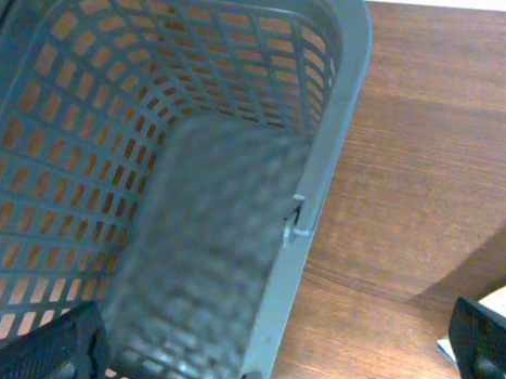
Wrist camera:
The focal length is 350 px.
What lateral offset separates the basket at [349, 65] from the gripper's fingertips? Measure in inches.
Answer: 1.7 in right
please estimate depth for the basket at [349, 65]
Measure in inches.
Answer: 8.3 in
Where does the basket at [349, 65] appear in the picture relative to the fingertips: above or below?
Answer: above
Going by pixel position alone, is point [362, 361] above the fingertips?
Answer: no
